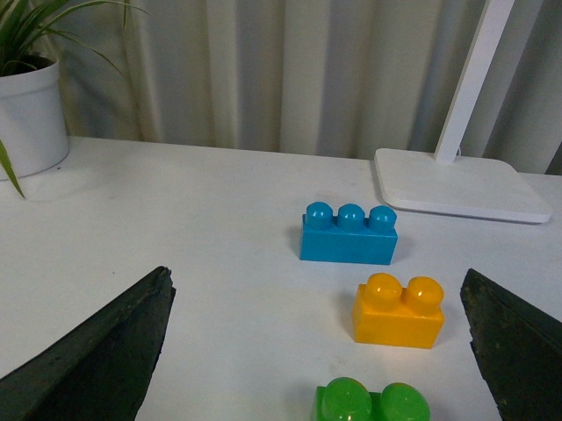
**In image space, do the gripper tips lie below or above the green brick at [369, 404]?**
above

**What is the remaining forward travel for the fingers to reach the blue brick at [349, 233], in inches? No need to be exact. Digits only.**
8

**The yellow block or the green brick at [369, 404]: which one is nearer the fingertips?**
green brick

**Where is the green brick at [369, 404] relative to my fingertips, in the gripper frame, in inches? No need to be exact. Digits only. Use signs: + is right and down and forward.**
2, 5, 1

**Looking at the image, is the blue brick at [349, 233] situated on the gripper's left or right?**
right

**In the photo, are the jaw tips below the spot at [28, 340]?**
no

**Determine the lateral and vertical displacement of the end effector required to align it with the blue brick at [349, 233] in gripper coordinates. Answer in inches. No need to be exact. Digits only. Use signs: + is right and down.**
2, 5

